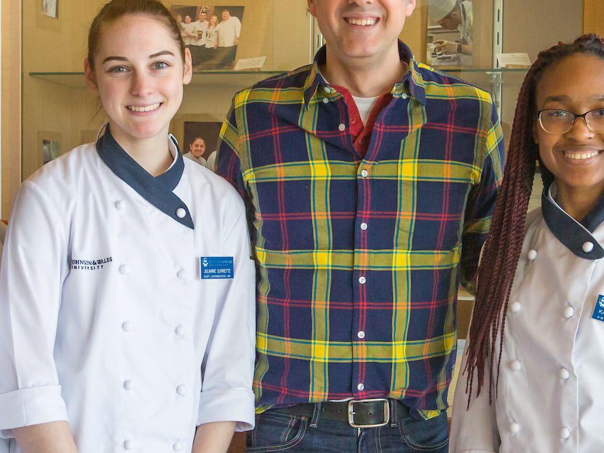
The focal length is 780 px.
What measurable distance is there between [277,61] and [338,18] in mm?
853

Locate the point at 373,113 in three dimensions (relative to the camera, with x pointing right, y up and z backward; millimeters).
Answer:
(150, 239, -1651)

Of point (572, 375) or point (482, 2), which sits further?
point (482, 2)

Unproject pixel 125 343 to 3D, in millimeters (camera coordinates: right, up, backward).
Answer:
(-316, -209, -1383)

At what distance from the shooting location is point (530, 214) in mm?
1549

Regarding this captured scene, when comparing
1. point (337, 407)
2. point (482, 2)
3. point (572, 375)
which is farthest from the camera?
point (482, 2)

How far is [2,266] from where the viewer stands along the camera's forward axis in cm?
139

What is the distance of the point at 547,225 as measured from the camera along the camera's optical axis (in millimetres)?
1448

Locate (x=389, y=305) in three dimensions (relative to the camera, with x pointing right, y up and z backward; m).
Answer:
(0.18, -0.16, -1.61)

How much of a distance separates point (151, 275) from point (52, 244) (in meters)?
0.19

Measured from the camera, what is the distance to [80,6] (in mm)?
2423

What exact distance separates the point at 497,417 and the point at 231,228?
2.00 ft

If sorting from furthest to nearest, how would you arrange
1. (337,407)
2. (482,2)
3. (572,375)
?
(482,2)
(337,407)
(572,375)

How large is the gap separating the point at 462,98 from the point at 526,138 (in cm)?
22

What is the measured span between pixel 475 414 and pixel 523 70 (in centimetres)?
122

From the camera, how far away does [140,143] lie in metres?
1.49

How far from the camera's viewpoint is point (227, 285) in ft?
5.04

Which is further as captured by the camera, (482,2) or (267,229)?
(482,2)

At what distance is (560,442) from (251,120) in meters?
0.88

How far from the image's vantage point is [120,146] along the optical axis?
58.3 inches

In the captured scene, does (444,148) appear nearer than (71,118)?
Yes

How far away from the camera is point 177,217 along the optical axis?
147cm

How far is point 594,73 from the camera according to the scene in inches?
54.8
